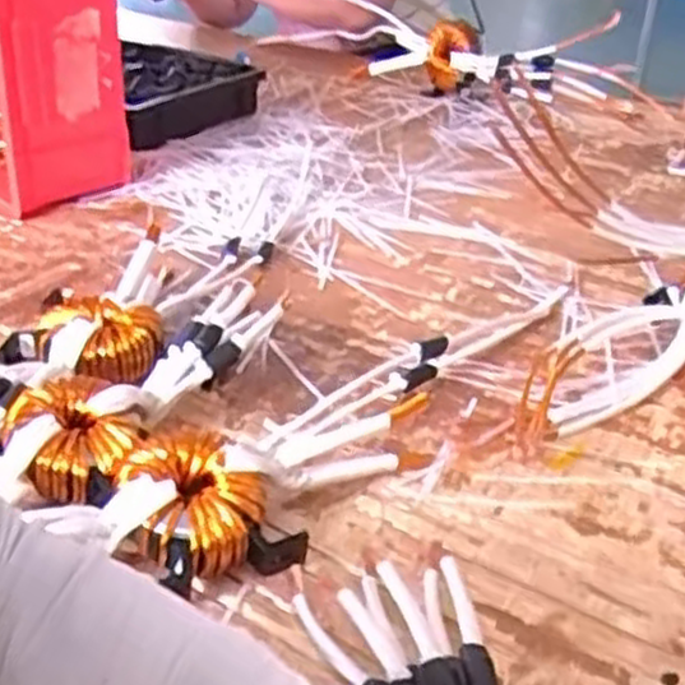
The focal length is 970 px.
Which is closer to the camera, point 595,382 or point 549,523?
point 549,523

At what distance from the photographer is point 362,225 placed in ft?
3.231

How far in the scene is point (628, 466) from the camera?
2.134ft

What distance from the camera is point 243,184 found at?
1057 millimetres

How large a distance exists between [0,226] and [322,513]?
55.4cm

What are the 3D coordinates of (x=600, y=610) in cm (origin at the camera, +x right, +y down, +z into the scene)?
(14.6, 15.1, 54.9)

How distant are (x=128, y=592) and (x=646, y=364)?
51.3 centimetres

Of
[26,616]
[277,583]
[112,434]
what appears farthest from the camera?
[112,434]

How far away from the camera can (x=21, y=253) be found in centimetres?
93.7

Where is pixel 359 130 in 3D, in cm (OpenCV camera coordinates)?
(2.2, -27.7, 125.6)

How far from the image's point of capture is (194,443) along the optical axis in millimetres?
597

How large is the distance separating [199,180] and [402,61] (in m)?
0.487

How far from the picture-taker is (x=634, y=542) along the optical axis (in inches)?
23.37

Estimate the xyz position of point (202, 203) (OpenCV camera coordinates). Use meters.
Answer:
(-0.150, -0.149, 1.032)

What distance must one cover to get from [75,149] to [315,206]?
25.9 centimetres

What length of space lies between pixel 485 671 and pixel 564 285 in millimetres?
491

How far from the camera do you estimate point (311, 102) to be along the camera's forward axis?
4.441 ft

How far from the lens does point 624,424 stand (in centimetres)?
69.9

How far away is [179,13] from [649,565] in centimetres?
152.4

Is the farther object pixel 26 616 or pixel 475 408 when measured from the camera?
pixel 475 408

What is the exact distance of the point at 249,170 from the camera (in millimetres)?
1100

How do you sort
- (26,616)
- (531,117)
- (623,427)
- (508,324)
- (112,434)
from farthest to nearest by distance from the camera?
(531,117)
(508,324)
(623,427)
(112,434)
(26,616)

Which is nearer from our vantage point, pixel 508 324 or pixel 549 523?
pixel 549 523
